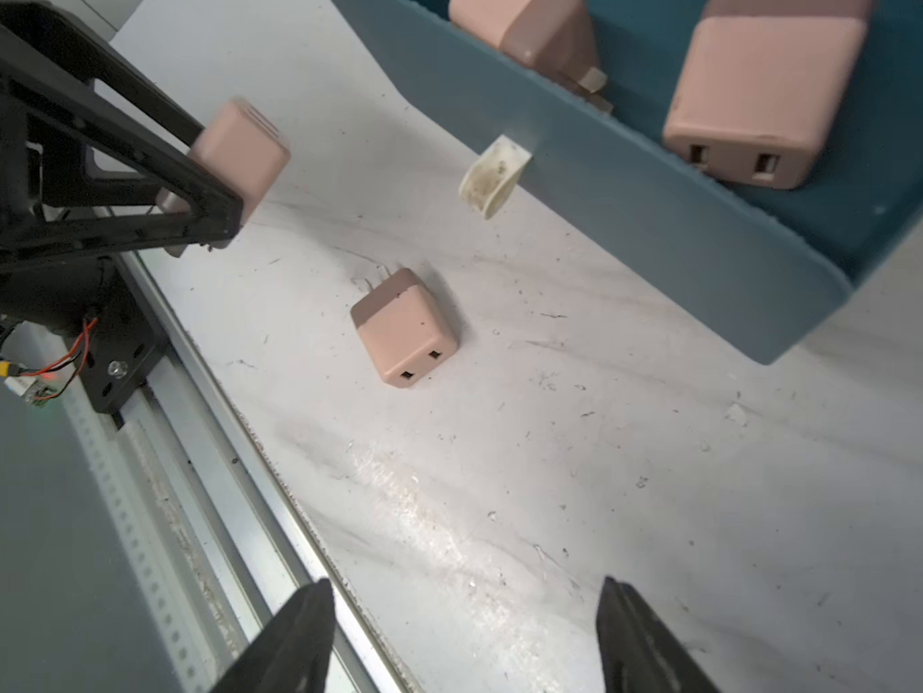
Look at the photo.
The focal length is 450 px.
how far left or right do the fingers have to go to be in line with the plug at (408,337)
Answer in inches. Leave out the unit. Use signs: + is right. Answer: -1.3
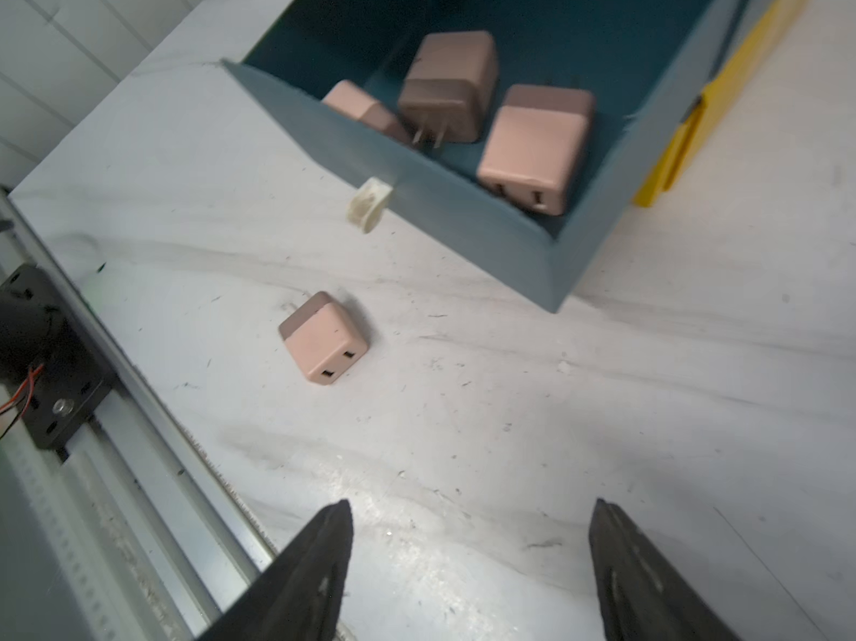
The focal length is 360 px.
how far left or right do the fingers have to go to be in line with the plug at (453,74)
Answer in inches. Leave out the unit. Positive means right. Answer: -0.4
